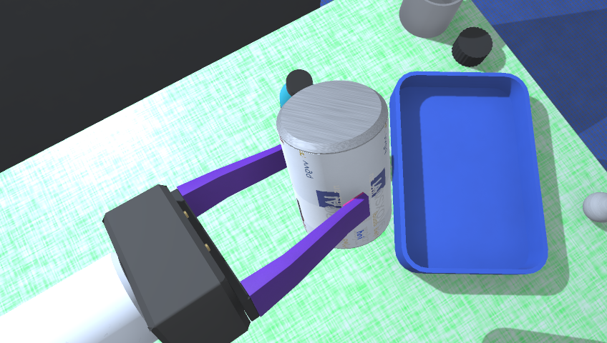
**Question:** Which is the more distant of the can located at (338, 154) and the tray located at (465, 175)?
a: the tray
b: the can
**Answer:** a

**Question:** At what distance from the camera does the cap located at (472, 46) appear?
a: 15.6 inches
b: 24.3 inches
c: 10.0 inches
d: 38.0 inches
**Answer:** b

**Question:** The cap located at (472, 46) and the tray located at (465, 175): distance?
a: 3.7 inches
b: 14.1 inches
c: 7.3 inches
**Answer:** c

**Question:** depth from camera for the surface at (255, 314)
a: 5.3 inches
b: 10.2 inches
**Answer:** b

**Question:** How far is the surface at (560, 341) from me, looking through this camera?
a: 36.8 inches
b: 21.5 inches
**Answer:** b

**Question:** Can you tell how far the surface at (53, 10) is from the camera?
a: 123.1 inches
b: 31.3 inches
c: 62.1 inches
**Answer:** b

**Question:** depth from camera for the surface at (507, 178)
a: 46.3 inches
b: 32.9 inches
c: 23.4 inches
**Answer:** c

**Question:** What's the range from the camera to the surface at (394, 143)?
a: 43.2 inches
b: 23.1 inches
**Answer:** b

